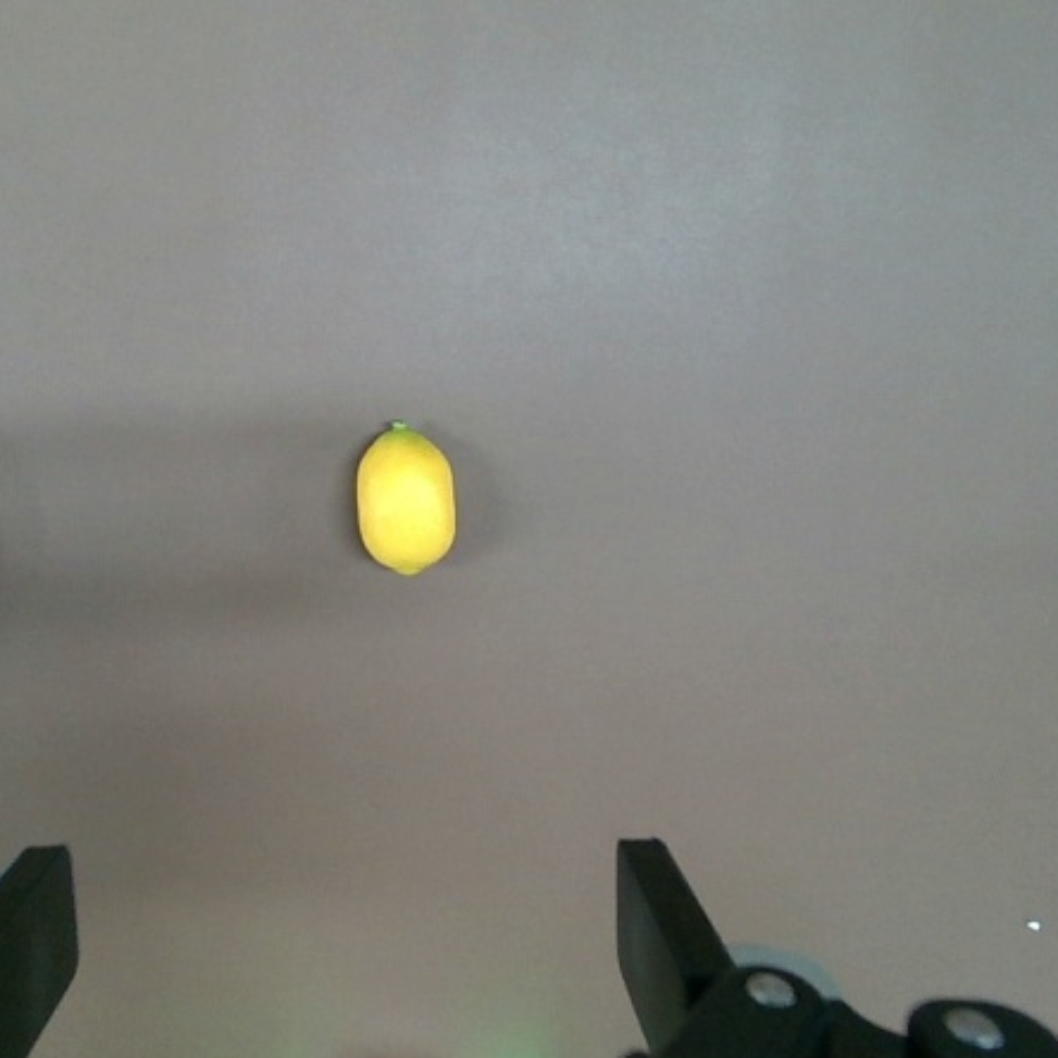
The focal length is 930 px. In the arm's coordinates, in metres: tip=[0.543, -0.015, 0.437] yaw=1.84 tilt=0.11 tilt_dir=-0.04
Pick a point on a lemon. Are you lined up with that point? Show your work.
Lemon: at (406, 489)
Spot straight below the gripper: (404, 479)
Offset right in the picture ≈ 0.002 m
Offset up in the picture ≈ -0.006 m
Picture right, in the arm's axes = (cos(yaw), sin(yaw)) = (cos(1.84), sin(1.84)) = (-0.266, 0.964)
Picture up, in the arm's axes = (-sin(yaw), cos(yaw)) = (-0.964, -0.266)
Move = offset right · picture right + offset up · picture up = 0.002 · (-0.266, 0.964) + (-0.006) · (-0.964, -0.266) = (0.005, 0.004) m
Goal = tip + move = (0.543, -0.015) + (0.005, 0.004) = (0.548, -0.011) m
Distance to move = √(0.005² + 0.004²) = 0.006 m
Lined up (within 0.02 m)? 0.006 < 0.02, so yes
